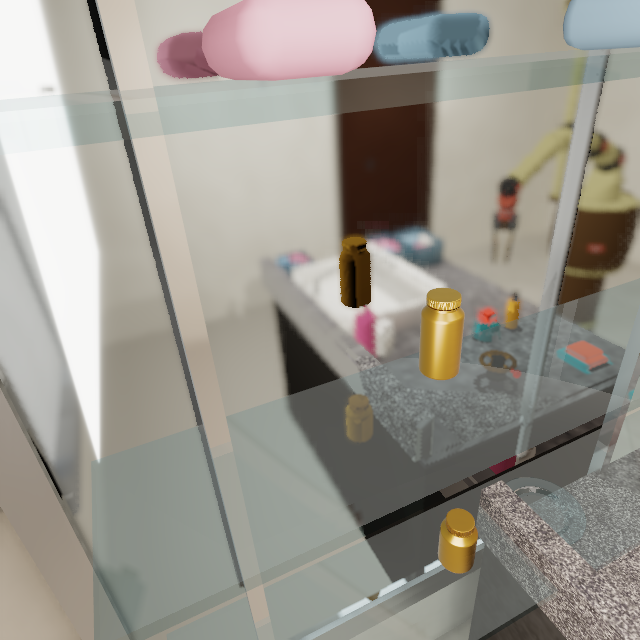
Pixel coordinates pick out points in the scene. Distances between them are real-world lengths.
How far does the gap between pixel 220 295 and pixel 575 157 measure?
728 mm

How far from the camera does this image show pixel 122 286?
0.64 meters

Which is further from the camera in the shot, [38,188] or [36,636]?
[36,636]

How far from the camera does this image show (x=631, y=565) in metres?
1.01

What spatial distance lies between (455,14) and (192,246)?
509mm

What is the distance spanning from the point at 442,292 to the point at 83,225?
0.51m

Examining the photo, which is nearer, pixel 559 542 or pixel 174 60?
pixel 174 60

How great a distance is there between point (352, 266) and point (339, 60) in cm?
43.1

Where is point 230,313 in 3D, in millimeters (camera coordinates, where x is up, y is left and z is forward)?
(10, 141, 724)

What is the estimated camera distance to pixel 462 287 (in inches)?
35.92

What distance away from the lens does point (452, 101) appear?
0.73m

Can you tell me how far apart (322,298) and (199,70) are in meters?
0.38

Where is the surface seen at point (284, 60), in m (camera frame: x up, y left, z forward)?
(0.197, 0.027, 0.349)

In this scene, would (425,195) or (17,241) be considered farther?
(425,195)

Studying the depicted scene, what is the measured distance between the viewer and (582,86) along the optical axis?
822 millimetres

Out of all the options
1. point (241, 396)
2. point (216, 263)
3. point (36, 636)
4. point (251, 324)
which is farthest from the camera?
point (36, 636)

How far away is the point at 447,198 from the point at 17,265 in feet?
2.16

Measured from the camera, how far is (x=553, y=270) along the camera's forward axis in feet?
3.30

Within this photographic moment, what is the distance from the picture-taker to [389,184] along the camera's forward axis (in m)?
0.74

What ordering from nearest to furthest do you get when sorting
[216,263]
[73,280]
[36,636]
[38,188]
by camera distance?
[38,188] < [73,280] < [216,263] < [36,636]

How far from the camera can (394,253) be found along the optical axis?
80.7 cm

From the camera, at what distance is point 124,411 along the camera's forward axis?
0.72m

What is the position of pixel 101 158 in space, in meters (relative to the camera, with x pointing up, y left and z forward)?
(0.197, 0.267, 0.561)
